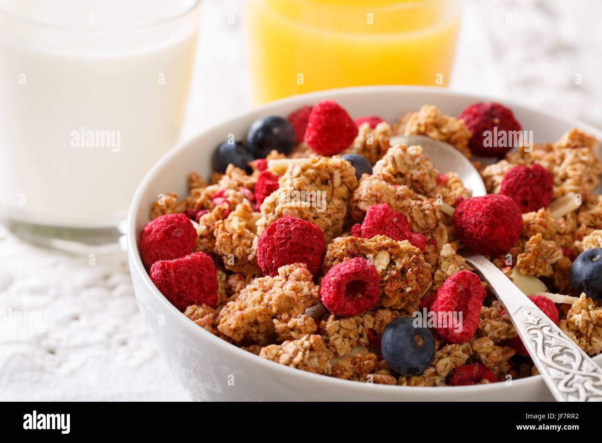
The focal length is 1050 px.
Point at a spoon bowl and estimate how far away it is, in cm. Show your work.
Location: (447, 161)
Edge pixels: (395, 136), (486, 191)
Size in the image = √((486 − 395)² + (191 − 136)²) = 106 px
True size ≈ 3.6 cm
Distance = focal length × true size ÷ size in the image = 1050 × 3.6 ÷ 106 = 35.7 cm
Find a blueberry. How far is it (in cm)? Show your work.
Location: (407, 346)
Edge pixels: (392, 320), (422, 372)
Size in the image = √((422 − 392)² + (372 − 320)²) = 60 px
True size ≈ 1.5 cm
Distance = focal length × true size ÷ size in the image = 1050 × 1.5 ÷ 60 = 26.2 cm
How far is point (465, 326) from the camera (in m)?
0.275
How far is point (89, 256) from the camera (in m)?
0.382
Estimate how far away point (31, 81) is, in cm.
34.7
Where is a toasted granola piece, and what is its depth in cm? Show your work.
Location: (389, 266)
Edge pixels: (333, 240), (427, 288)
Size in the image = √((427 − 333)² + (288 − 240)²) = 106 px
True size ≈ 2.8 cm
Distance = focal length × true size ÷ size in the image = 1050 × 2.8 ÷ 106 = 27.7 cm
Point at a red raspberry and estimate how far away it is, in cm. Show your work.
Location: (458, 302)
Edge pixels: (452, 342), (465, 270)
Size in the image = √((465 − 452)² + (342 − 270)²) = 73 px
True size ≈ 1.9 cm
Distance = focal length × true size ÷ size in the image = 1050 × 1.9 ÷ 73 = 27.3 cm
